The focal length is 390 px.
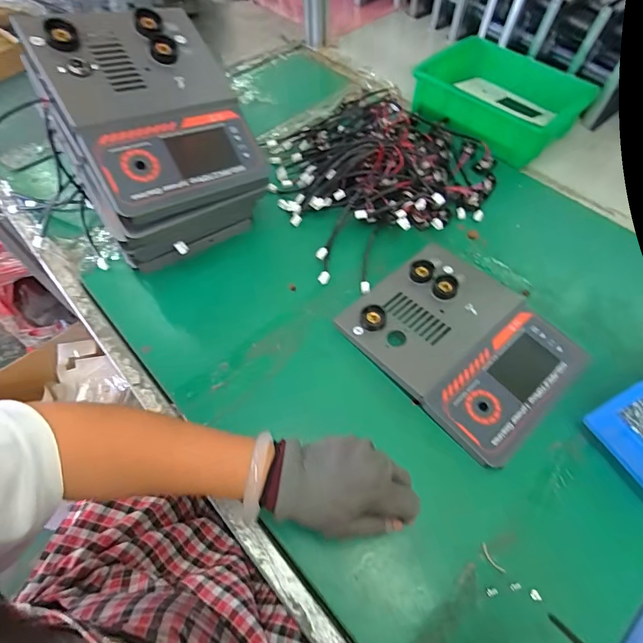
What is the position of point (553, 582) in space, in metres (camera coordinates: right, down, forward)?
(0.199, 0.223, 0.337)

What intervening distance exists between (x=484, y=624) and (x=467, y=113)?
666mm

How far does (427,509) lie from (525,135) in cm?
55.3

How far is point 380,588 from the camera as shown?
0.336 m

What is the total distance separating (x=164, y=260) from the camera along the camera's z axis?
0.515 meters

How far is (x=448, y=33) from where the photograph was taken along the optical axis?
848 millimetres

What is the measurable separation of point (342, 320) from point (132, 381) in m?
0.248

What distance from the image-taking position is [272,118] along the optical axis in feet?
2.507

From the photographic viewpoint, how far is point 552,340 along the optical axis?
437 millimetres

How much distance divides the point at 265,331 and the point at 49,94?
1.086 ft

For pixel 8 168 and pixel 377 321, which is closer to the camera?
pixel 377 321

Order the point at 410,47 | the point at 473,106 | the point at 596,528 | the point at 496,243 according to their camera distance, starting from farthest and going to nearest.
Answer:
the point at 410,47 → the point at 473,106 → the point at 496,243 → the point at 596,528

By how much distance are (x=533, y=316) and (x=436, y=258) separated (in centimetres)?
13.2

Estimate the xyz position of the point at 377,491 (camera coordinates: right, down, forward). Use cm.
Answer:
(4.1, 12.3, 28.5)

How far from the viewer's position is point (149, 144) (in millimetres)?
408

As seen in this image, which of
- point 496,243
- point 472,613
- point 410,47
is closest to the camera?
point 472,613

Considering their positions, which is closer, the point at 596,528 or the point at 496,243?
the point at 596,528

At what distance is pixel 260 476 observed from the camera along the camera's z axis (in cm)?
30.6

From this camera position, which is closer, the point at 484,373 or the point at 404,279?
the point at 484,373

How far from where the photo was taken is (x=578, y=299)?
1.609 ft

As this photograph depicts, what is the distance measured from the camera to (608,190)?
72.1cm

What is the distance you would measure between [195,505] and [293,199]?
0.462 meters

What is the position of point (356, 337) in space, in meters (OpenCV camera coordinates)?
(0.040, 0.019, 0.446)
